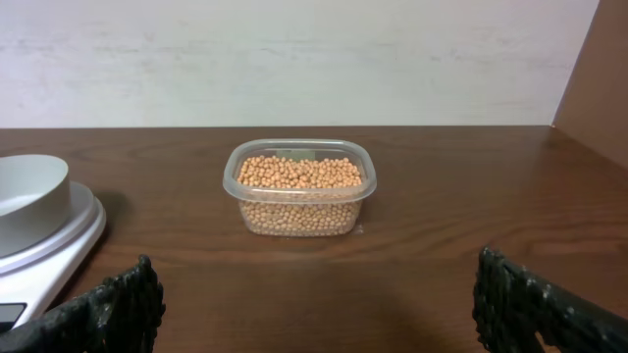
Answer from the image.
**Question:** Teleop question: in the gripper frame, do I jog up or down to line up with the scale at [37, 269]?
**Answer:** down

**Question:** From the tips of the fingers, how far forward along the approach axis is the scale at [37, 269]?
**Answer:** 14.5 cm

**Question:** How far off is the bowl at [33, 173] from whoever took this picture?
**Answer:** 32.7 cm

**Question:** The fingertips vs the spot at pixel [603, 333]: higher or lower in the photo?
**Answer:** higher

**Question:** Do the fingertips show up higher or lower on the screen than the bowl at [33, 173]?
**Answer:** lower

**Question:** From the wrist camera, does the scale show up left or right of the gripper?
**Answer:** left

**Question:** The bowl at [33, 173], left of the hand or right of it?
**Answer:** left

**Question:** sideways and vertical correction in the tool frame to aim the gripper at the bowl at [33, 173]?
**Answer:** 28.9 cm to the left, 6.3 cm down

